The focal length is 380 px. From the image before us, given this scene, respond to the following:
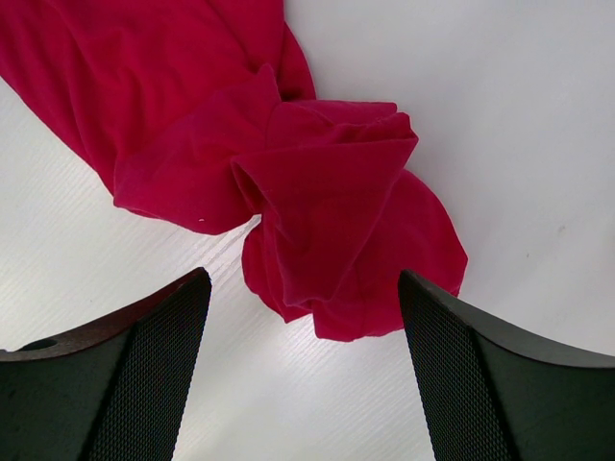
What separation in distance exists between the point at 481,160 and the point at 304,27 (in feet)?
0.482

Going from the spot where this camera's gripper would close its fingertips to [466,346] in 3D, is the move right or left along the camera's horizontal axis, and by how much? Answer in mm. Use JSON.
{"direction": "right", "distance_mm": 39}

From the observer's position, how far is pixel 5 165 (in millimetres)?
266

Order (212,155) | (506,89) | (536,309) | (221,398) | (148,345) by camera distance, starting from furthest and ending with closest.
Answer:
(221,398)
(536,309)
(506,89)
(212,155)
(148,345)

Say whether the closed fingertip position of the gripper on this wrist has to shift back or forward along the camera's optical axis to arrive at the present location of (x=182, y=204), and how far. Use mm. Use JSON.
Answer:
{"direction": "forward", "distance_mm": 34}

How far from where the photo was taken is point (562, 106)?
0.244 metres

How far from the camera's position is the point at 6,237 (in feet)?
0.899

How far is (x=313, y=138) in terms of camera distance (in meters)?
0.170

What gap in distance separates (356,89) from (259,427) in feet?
0.847

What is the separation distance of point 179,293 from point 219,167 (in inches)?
2.79

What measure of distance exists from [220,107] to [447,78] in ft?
0.510

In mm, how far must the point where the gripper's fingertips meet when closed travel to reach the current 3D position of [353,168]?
52

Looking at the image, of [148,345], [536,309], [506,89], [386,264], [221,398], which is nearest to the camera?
[148,345]

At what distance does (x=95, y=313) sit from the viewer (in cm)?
28.0

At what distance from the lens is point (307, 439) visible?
288 millimetres

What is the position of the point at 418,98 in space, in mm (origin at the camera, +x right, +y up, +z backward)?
(72, 87, -247)

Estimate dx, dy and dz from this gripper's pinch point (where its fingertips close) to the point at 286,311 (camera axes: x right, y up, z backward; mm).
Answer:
(-12, -36, -101)

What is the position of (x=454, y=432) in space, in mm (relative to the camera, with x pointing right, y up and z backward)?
(36, -51, -94)

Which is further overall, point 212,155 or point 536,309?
point 536,309

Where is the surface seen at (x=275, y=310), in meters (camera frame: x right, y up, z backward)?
(-0.023, -0.056, -0.262)

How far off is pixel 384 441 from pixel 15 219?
32.1cm

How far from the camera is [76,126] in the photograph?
10.00 inches

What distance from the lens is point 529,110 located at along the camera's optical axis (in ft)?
0.803

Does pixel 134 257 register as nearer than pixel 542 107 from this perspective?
No

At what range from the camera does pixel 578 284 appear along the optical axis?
260 mm

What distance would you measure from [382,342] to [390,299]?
0.083 metres

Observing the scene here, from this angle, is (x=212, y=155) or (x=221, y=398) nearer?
(x=212, y=155)
